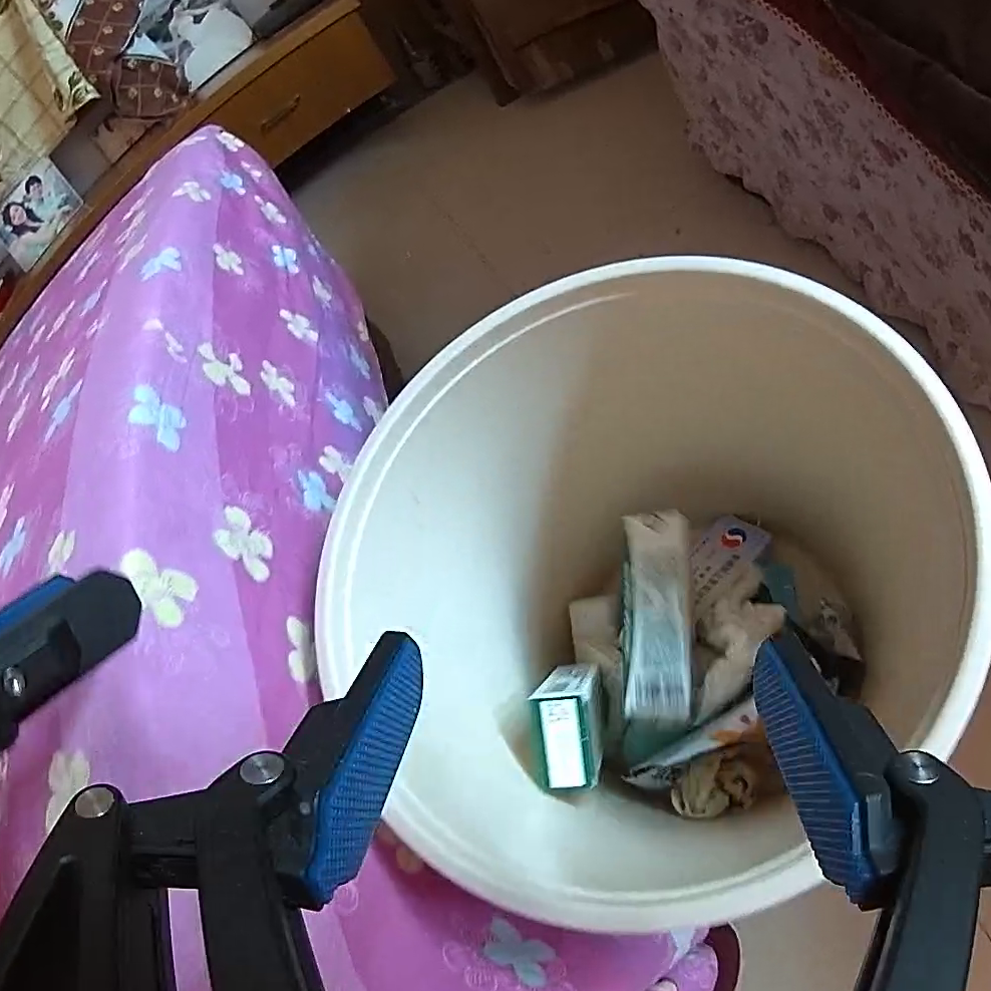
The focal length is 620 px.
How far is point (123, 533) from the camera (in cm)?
19.6
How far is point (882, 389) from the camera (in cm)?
22.1
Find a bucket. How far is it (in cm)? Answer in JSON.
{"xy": [659, 398], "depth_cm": 33.2}
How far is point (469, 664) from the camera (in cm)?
32.8
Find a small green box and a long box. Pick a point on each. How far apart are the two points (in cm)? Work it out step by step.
Small green box: at (569, 724), depth ~ 31.3 cm
Long box: at (654, 629), depth ~ 34.7 cm
Gap across the image ~ 6.6 cm
Depth gap = 34.7 - 31.3 = 3.4 cm
Distance = sqrt(gap across the image**2 + depth gap**2) = sqrt(6.6**2 + 3.4**2) = 7.4 cm
